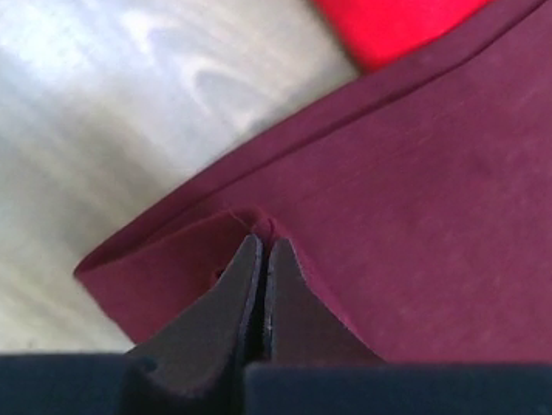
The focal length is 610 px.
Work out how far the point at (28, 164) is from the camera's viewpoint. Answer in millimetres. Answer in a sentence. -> Relative to the camera, the point at (28, 164) sits at a depth of 197 mm.
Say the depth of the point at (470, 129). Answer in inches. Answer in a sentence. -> The point at (470, 129) appears at a camera distance of 9.2 in.
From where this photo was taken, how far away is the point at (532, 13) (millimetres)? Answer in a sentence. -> Along the camera's viewing axis, the point at (532, 13) is 214 mm out.
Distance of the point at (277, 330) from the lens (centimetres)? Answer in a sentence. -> From the viewpoint of this photo, the point at (277, 330) is 9.0 cm away.
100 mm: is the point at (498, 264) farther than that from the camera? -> yes
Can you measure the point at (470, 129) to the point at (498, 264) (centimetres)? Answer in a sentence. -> Between the point at (470, 129) and the point at (498, 264), the distance is 6.1 cm.
